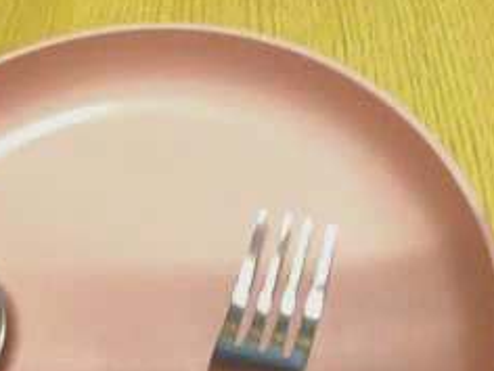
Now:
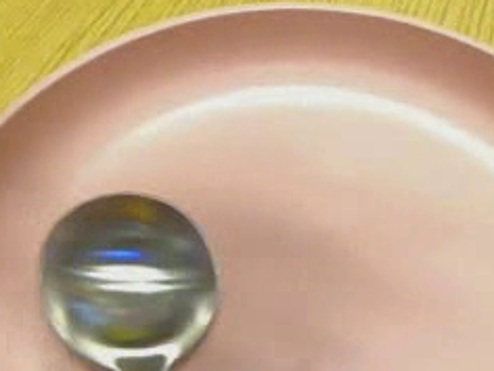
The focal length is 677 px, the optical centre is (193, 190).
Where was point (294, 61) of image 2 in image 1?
[23, 104]
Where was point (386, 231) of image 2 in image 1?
[150, 211]
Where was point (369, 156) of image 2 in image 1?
[114, 156]
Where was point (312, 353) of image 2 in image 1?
[125, 333]
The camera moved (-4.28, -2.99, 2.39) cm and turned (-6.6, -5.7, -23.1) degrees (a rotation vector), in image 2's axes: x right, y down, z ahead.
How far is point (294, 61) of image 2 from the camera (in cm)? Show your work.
In image 1: (23, 104)
Lens distortion: too large to triangulate
Depth ≈ 19.4 cm
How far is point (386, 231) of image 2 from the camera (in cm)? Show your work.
In image 1: (150, 211)
Lens distortion: too large to triangulate
Depth ≈ 17.8 cm
